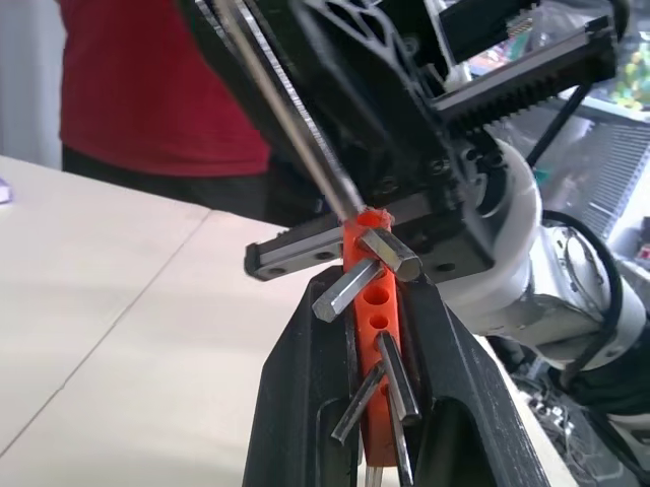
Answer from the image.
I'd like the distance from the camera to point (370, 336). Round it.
7cm.

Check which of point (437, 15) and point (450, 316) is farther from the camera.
Point (437, 15).

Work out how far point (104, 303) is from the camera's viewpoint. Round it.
34cm.

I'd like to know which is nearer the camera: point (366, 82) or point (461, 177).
Point (366, 82).

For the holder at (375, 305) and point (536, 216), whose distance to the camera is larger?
Point (536, 216).

